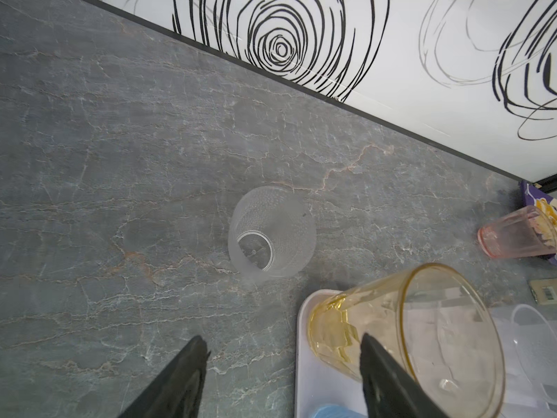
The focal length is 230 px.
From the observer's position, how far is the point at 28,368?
17.1 centimetres

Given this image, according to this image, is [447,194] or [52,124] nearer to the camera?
[52,124]

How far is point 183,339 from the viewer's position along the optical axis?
20.9 centimetres

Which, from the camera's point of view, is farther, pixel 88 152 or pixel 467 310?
pixel 88 152

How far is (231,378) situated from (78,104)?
11.85 inches

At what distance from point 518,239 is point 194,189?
0.483m

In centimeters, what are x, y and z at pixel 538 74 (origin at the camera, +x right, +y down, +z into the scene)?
(43.9, -21.3, 38.7)

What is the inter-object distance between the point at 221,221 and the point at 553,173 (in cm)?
83.8

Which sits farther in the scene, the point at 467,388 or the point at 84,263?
the point at 84,263

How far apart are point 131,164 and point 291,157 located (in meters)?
0.191

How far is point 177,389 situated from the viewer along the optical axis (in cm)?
6.9

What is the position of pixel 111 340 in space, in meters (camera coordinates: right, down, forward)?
(-0.136, 0.100, 0.192)

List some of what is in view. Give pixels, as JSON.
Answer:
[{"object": "loose frosted glass", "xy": [272, 232]}]

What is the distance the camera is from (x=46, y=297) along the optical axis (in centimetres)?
18.9

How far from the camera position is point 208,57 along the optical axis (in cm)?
34.4

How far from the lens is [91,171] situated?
234mm

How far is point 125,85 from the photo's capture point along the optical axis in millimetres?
281

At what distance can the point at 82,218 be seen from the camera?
0.711 feet
